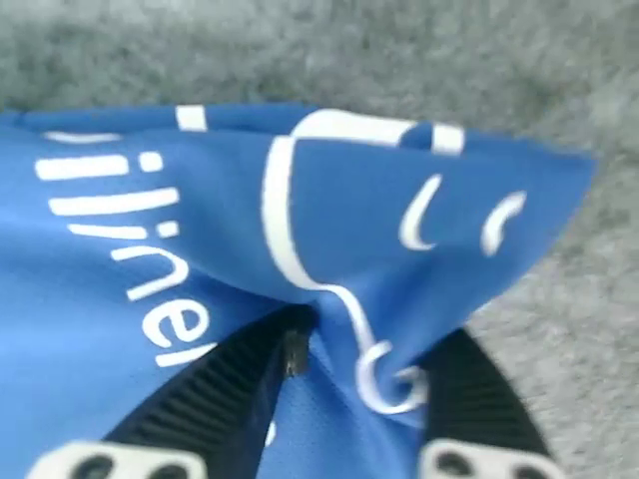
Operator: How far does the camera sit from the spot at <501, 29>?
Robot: Approx. 0.08 m
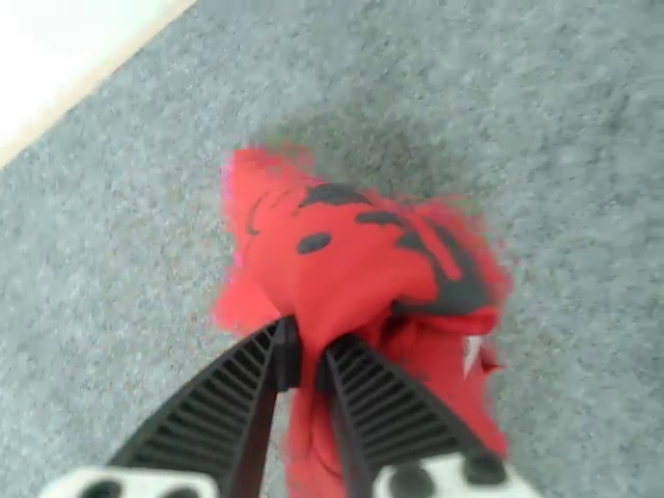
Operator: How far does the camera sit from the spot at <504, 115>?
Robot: Approx. 0.29 m
